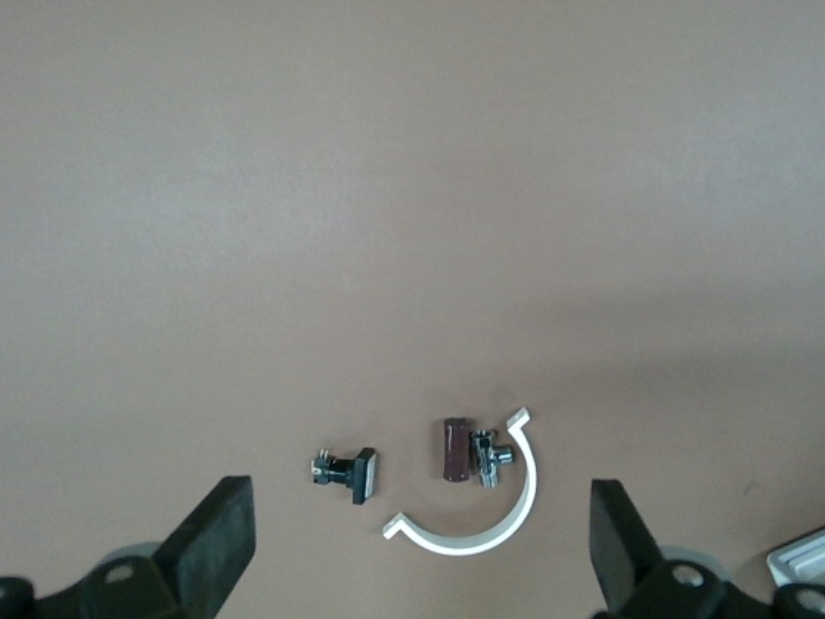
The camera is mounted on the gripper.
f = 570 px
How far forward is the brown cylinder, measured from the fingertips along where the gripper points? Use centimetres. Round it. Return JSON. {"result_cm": 42}
